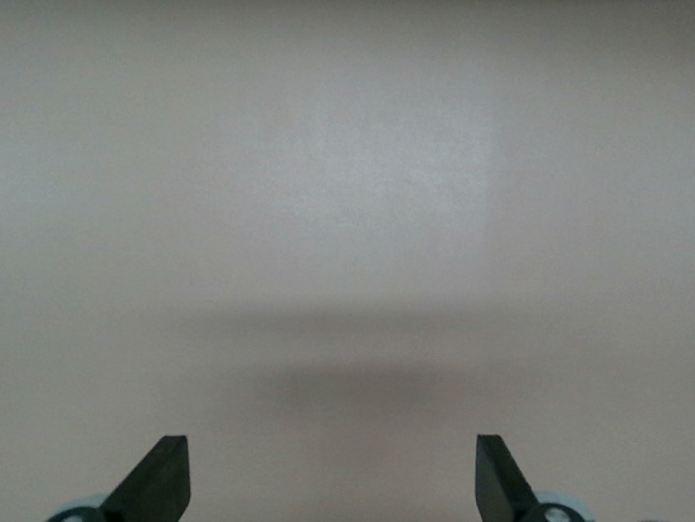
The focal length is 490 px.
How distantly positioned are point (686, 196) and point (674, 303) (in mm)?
116

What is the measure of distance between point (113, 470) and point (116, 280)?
0.215 meters

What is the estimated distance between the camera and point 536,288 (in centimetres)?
51.8

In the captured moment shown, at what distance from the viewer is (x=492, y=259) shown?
51.9cm

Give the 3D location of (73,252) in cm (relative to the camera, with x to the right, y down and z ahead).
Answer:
(-30.0, -0.9, 54.1)

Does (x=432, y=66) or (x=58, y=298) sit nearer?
(x=432, y=66)

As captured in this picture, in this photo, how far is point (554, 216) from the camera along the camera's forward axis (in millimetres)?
513

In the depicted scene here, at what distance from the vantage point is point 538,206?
0.513m

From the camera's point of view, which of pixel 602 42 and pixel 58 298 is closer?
pixel 602 42

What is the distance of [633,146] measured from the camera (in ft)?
1.655

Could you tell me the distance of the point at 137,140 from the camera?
530mm

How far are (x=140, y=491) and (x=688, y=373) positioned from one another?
0.582 meters

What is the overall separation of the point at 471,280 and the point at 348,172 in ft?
0.577

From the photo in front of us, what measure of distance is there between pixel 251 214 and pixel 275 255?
1.98 inches

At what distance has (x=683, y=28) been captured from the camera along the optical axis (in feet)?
1.623

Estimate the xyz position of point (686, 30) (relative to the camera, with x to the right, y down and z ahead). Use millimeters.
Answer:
(356, -241, 495)

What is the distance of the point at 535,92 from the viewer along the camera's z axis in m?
0.506

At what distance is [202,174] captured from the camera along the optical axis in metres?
0.529

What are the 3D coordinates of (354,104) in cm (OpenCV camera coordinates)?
(0.8, -16.6, 51.7)

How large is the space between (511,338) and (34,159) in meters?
0.553
